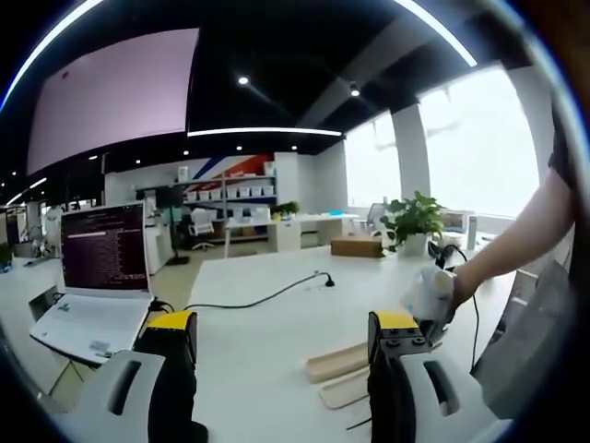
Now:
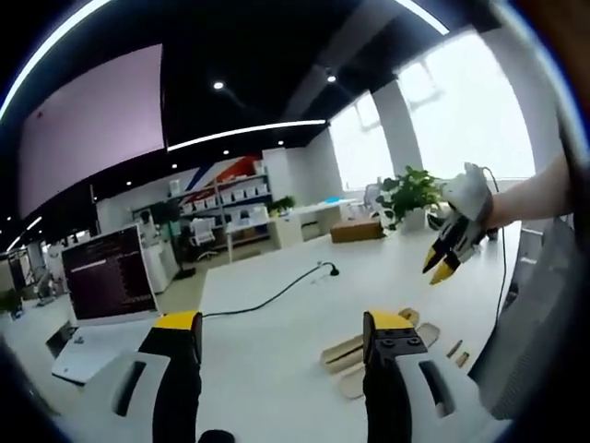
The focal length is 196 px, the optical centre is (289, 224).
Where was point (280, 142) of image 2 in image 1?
[294, 147]
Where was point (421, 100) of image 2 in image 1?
[438, 128]
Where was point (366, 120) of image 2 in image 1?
[382, 139]
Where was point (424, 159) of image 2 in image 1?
[432, 186]
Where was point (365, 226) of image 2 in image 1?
[365, 243]
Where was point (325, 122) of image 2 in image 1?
[341, 134]
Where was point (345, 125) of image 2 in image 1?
[360, 141]
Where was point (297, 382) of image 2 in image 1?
[280, 385]
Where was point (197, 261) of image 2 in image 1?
[192, 250]
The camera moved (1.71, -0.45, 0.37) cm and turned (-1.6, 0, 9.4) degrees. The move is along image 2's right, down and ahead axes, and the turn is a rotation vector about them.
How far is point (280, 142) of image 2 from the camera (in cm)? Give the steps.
In image 1: (294, 147)
Lens distortion: small
Corrected for the turn = (294, 147) rotated by (1.6, 0, -9.4) degrees = (281, 141)
Parallax in x = 281 − 280 = 1 px, too small to triangulate
Depth by eye ≈ 567.2 cm
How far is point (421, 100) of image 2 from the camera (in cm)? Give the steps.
In image 1: (438, 128)
Lens distortion: too large to triangulate
Depth by eye ≈ 190.0 cm
